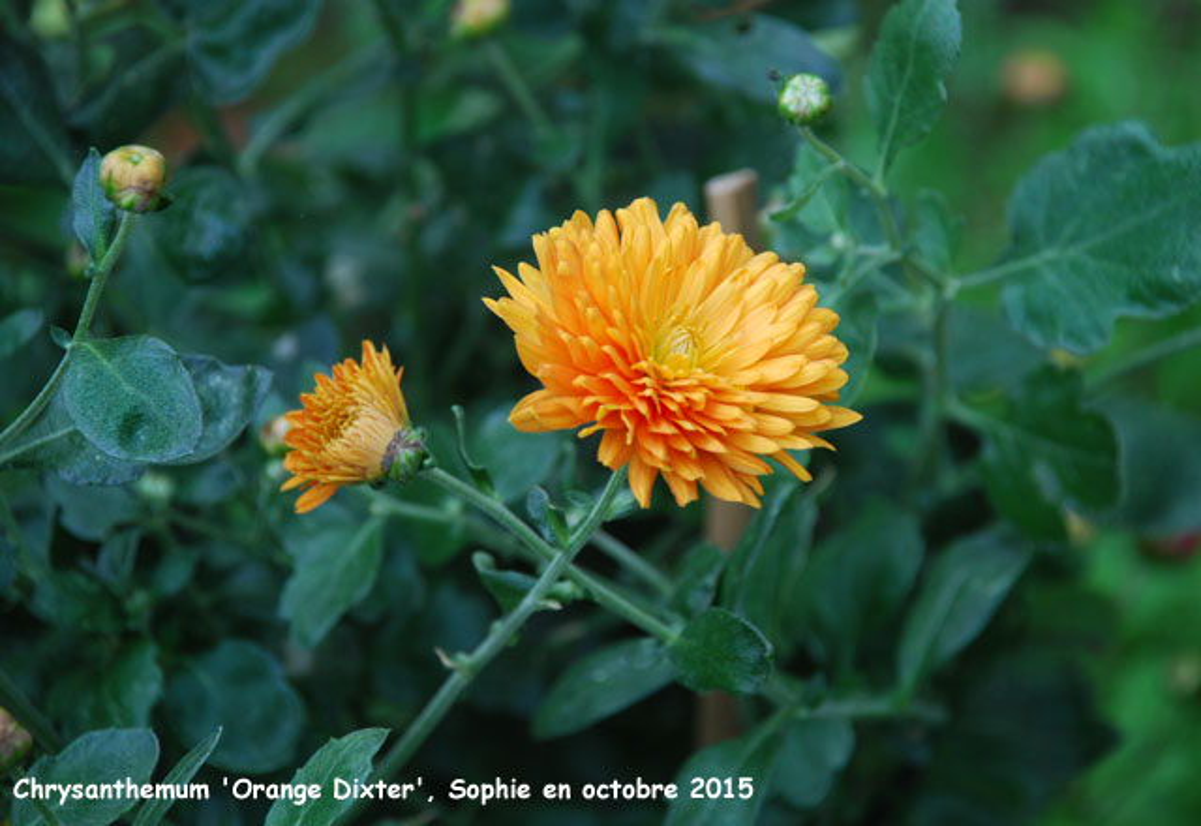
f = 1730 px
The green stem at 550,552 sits 29.7 cm from the camera.
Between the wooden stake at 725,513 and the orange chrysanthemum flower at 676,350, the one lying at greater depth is the wooden stake.
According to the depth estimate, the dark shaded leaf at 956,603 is 36.9 cm from the camera.
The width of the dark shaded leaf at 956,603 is 1.6 cm.
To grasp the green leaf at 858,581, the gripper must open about 2.3 cm.
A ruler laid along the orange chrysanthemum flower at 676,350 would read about 6.2 cm.
